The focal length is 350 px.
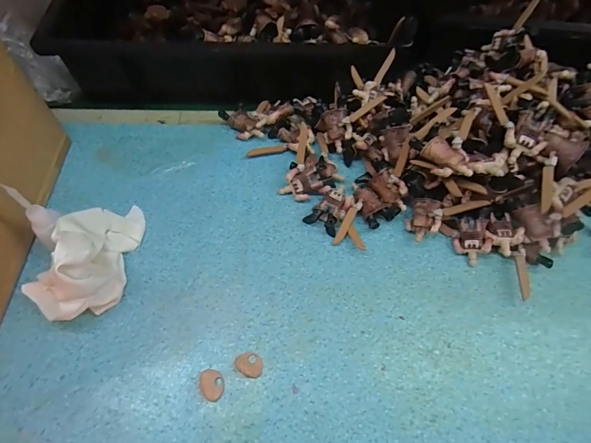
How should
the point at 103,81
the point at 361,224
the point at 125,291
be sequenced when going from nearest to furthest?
the point at 125,291
the point at 361,224
the point at 103,81

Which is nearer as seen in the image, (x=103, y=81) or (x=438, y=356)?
(x=438, y=356)

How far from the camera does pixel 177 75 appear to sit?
0.45m

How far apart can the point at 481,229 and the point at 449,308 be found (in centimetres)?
8.6

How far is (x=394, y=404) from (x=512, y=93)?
1.040 feet

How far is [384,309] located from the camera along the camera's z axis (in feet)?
1.12

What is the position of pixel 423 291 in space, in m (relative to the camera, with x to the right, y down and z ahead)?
(0.127, 0.070, 0.351)

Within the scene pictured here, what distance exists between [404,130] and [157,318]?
0.31 meters

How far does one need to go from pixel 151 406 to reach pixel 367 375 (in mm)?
185

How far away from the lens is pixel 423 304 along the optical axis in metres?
0.34

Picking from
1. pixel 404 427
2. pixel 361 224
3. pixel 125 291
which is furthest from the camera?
pixel 361 224

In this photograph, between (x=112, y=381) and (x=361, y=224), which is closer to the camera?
(x=112, y=381)

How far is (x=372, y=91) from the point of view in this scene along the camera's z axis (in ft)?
1.30

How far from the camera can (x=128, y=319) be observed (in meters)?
0.33

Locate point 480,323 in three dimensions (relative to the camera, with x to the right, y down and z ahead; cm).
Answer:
(17.7, 9.8, 33.8)

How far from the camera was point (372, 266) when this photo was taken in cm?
36.1

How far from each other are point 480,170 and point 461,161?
0.061 ft

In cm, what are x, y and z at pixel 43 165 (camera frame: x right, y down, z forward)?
(-26.6, -5.9, 37.2)

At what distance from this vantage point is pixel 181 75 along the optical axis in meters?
0.45

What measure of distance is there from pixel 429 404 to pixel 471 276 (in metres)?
0.13

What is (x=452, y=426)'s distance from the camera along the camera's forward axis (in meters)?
0.29

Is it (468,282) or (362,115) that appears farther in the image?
(362,115)

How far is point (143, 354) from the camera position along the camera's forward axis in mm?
310
